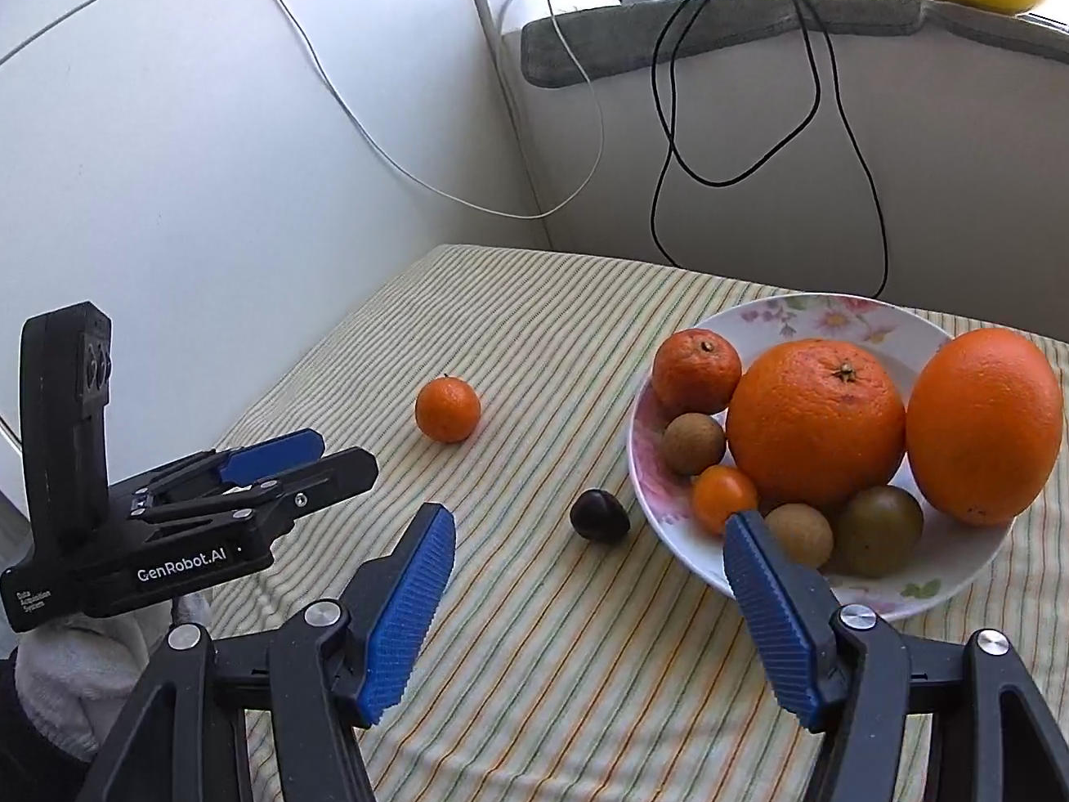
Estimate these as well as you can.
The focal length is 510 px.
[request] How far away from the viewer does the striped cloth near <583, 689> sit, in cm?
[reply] ~16.0 cm
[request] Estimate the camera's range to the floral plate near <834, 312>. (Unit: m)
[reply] ~0.238 m
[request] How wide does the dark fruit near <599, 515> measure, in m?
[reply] ~0.025 m
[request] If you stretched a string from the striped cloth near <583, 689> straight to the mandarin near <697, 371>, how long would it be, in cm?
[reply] ~13.0 cm
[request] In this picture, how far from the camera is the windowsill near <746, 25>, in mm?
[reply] ~335 mm
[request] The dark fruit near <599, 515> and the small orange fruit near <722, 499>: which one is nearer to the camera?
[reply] the small orange fruit
